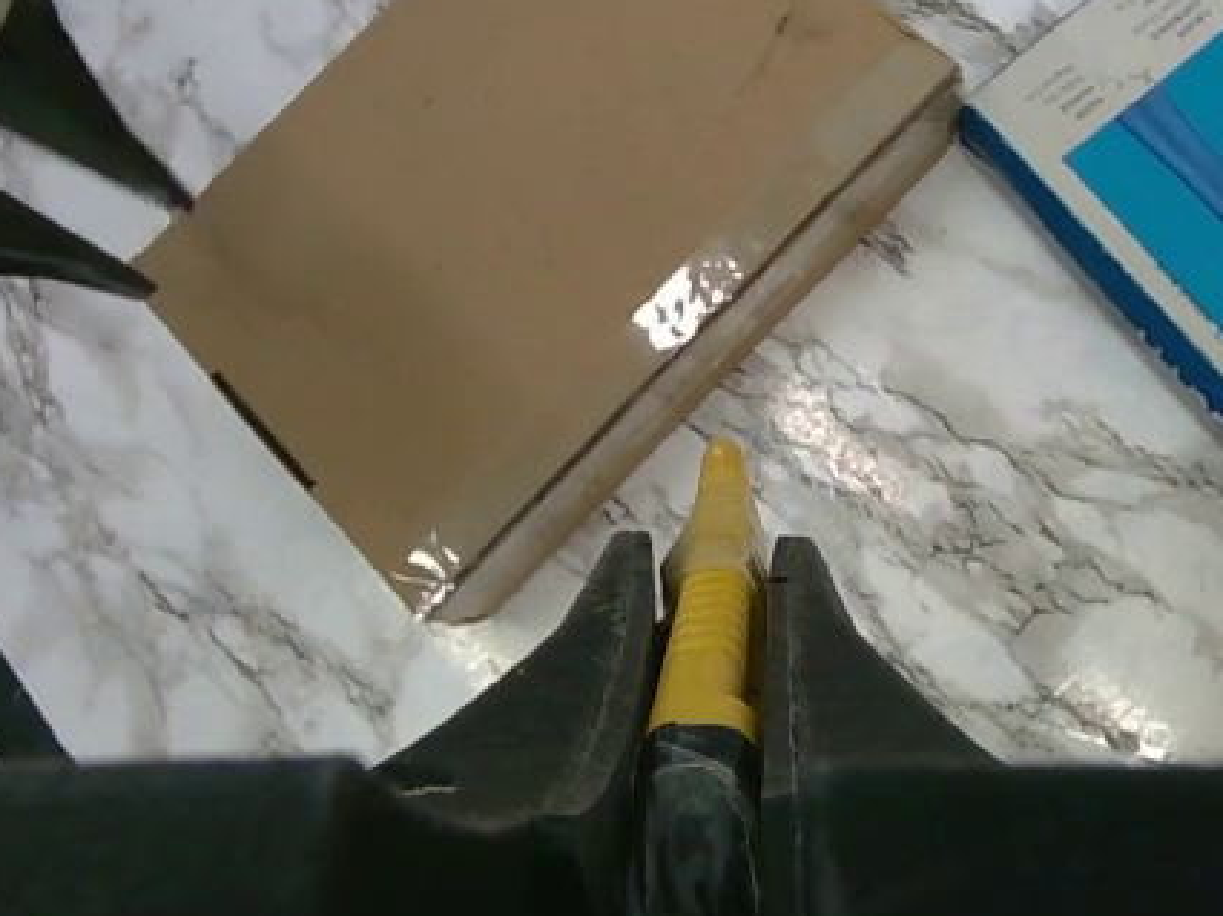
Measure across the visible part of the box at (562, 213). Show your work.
Real size ≈ 18.6 cm
Opposite edges: (374, 25), (721, 372)
Size in pixels = sqrt((721 - 374)^2 + (372 - 25)^2) = 491 px
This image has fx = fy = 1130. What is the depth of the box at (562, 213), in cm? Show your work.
Depth = focal length * real size / size in pixels = 1130 * 18.6 / 491 = 42.8 cm
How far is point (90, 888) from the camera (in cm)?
3.5
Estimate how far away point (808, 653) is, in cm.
10.1
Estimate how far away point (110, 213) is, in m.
0.499
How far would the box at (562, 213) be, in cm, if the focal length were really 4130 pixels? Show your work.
Depth = focal length * real size / size in pixels = 4130 * 18.6 / 491 = 156.5 cm
